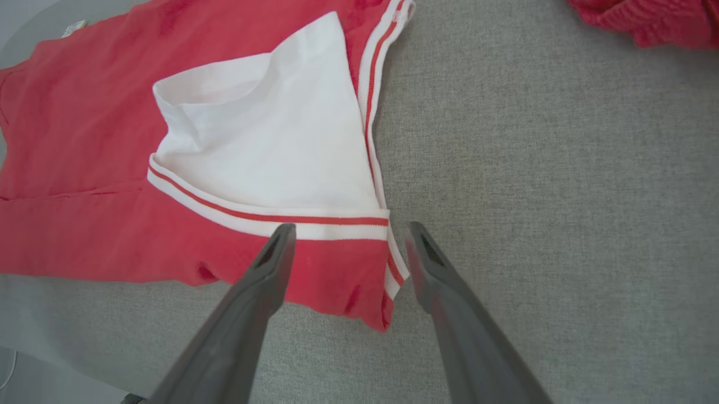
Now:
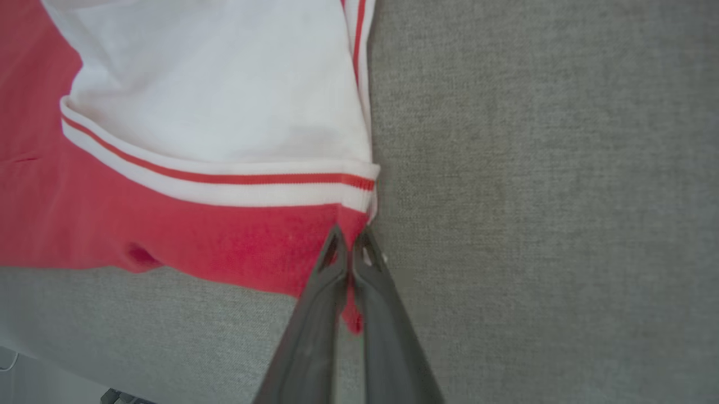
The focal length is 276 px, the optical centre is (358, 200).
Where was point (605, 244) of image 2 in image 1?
[532, 275]
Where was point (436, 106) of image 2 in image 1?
[419, 176]
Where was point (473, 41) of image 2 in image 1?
[444, 135]
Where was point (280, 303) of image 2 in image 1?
[301, 313]
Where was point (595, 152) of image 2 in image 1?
[524, 212]
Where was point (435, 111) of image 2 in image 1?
[418, 179]
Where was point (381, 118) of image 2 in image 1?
[382, 182]
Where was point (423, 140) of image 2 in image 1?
[410, 198]
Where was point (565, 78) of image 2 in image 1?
[504, 162]
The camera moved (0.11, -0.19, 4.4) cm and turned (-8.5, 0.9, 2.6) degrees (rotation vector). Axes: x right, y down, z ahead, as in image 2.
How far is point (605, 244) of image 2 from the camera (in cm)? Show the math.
Same point in image 1: (532, 275)
Lens distortion: too large to triangulate
Depth by eye ≈ 8.3 cm
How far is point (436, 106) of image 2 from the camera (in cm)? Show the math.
Same point in image 1: (419, 176)
Lens distortion: small
With the camera's turn undone = (419, 176) rotated by (8.5, -0.9, -2.6) degrees = (414, 131)
Disparity in y = 131 - 106 = 25 px
Pixels from centre = 131 - 200 = -69 px
Depth = (focal length * move down - pixels from centre * move ahead) / disparity = (276 * (-0.19) - (-69) * 4.4) / 25 = (-52.44 - (-303.6)) / 25 = 251.16 / 25 = 10.0 cm
